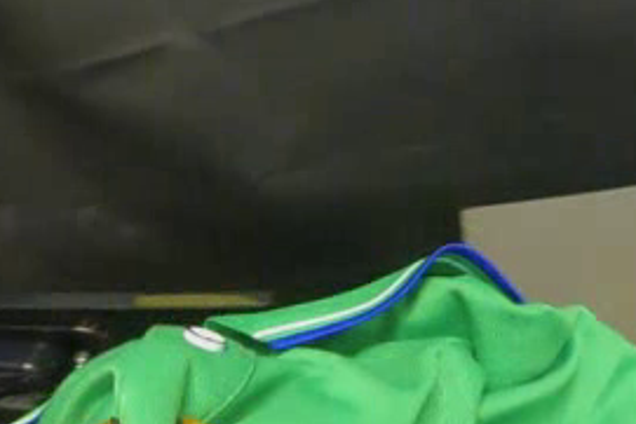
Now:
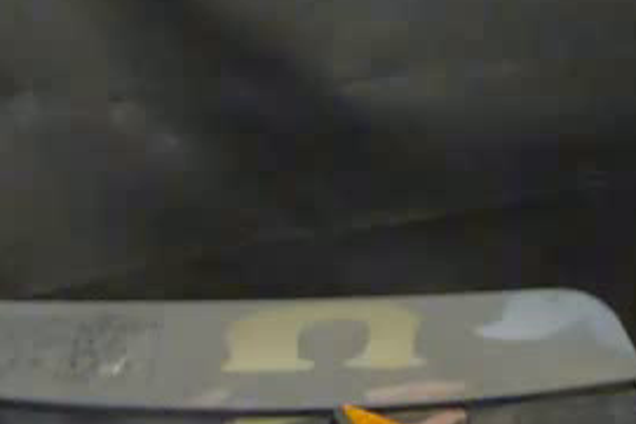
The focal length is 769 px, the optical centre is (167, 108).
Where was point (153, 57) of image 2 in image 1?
[105, 169]
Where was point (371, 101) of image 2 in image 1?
[297, 188]
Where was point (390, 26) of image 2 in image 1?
[303, 126]
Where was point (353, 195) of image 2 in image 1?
[296, 260]
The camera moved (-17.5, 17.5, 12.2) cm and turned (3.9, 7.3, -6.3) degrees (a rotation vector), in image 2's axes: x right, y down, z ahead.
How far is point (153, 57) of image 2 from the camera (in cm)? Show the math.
In image 1: (105, 169)
Lens distortion: too large to triangulate
Depth ≈ 70.8 cm
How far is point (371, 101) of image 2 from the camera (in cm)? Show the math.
In image 1: (297, 188)
Lens distortion: too large to triangulate
Depth ≈ 72.0 cm
